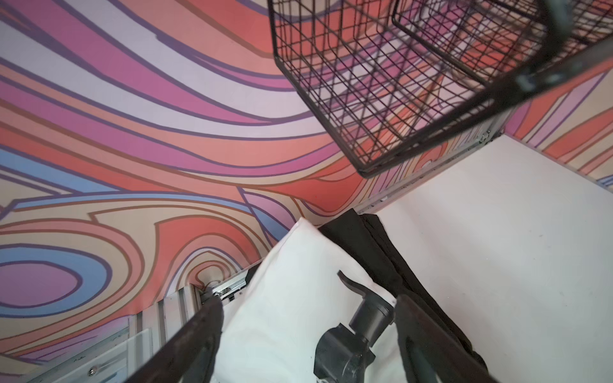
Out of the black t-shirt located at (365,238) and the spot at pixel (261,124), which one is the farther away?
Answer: The black t-shirt located at (365,238).
